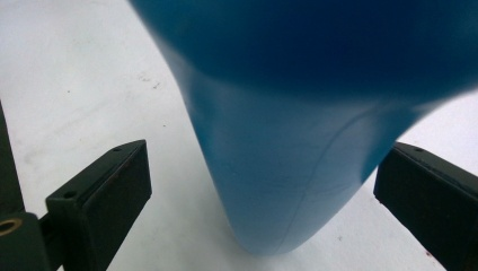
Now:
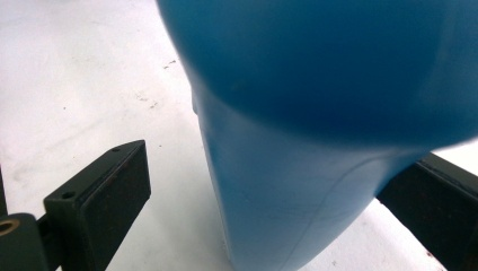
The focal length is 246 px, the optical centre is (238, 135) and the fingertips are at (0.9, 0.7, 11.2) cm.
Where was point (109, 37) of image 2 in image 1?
[109, 17]
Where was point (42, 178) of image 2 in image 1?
[51, 161]
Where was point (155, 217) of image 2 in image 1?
[161, 195]
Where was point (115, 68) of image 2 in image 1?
[116, 49]
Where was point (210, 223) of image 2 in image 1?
[215, 201]
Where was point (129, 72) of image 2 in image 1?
[130, 53]
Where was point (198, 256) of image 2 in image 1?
[206, 233]
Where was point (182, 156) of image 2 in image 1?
[185, 136]
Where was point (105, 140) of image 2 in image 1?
[110, 122]
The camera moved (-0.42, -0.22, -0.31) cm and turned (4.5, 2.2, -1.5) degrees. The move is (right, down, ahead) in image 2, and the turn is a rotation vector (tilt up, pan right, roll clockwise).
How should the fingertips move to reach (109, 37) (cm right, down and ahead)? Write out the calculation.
Same point in image 1: (109, 17)
Lens distortion: small
With the camera's turn undone = (109, 17) rotated by (-4.5, -2.2, 1.5) degrees = (104, 34)
Disparity in x = 104 - 109 = -5 px, too small to triangulate
Depth: about 27.8 cm
Right of the camera = (x - centre x) * depth / focal length = (109 - 238) * 27.8 / 246 = -14.6 cm
Down from the camera = (y - centre y) * depth / focal length = (37 - 135) * 27.8 / 246 = -11.1 cm
From the fingertips = (right, down, depth) - fingertips = (-14.6, -11.1, 27.8) - (0.9, 0.7, 11.2) = (-15.5, -11.8, 16.6) cm
Between the fingers? no
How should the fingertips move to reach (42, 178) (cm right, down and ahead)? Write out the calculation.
Same point in image 1: (51, 161)
Lens distortion: small
With the camera's turn undone = (51, 161) rotated by (-4.5, -2.2, 1.5) degrees = (33, 177)
Disparity in x = 33 - 42 = -9 px, too small to triangulate
Depth: about 18.3 cm
Right of the camera: about -14.8 cm
Down from the camera: about 3.3 cm
From the fingertips = (right, down, depth) - fingertips = (-14.8, 3.3, 18.3) - (0.9, 0.7, 11.2) = (-15.7, 2.6, 7.1) cm
Between the fingers? no
